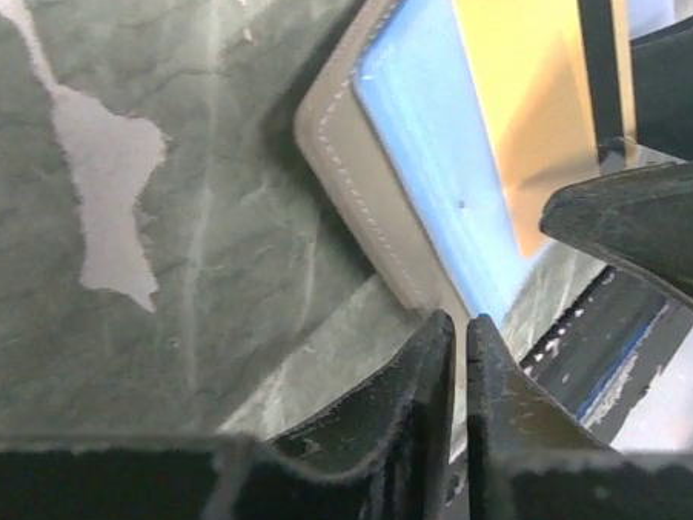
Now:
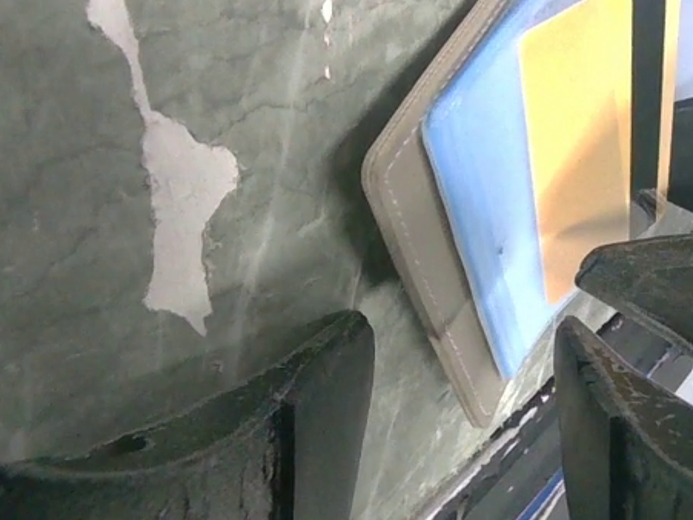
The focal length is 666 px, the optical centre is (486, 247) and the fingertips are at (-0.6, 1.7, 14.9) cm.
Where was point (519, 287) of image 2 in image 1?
[488, 242]
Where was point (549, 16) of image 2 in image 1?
out of view
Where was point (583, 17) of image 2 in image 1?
out of view
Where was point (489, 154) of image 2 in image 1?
[434, 106]
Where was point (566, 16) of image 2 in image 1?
out of view
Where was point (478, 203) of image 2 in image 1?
[429, 157]
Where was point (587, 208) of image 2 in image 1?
[550, 155]
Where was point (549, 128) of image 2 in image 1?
[496, 75]
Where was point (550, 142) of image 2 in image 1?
[500, 90]
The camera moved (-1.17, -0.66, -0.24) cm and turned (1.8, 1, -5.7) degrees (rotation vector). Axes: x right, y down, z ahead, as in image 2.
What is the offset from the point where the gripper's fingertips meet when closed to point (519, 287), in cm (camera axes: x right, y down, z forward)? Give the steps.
Same point in image 1: (488, 242)
Lens distortion: small
Corrected for the turn = (488, 242) rotated by (-1.8, -1, 5.7) degrees = (476, 263)
Parallax in x = 476 − 519 = -43 px
Pixels from centre = 476 − 486 = -10 px
Depth = (focal length × move right − pixels from centre × move ahead) ÷ parallax = (666 × (-1.17) − (-10) × (-0.24)) ÷ (-43) = (-779.22 − 2.4) ÷ (-43) = -781.62 ÷ (-43) = 18.2 cm
Right of the camera = (x − centre x) × depth ÷ focal length = (519 − 486) × 18.2 ÷ 666 = 0.9 cm
Down from the camera = (y − centre y) × depth ÷ focal length = (287 − 247) × 18.2 ÷ 666 = 1.1 cm
From the fingertips = (right, down, depth) − fingertips = (0.9, 1.1, 18.2) − (-0.6, 1.7, 14.9) = (1.5, -0.6, 3.3) cm
Between the fingers? no
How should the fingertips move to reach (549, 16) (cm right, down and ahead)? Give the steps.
Same point in image 1: out of view, so can't triangulate
Depth by eye ≈ 13.9 cm
Right of the camera = (x − centre x) × depth ÷ focal length = (549 − 486) × 13.9 ÷ 666 = 1.3 cm
Down from the camera = (y − centre y) × depth ÷ focal length = (16 − 247) × 13.9 ÷ 666 = -4.8 cm
From the fingertips = (right, down, depth) − fingertips = (1.3, -4.8, 13.9) − (-0.6, 1.7, 14.9) = (1.9, -6.5, -1.0) cm
Between the fingers? no
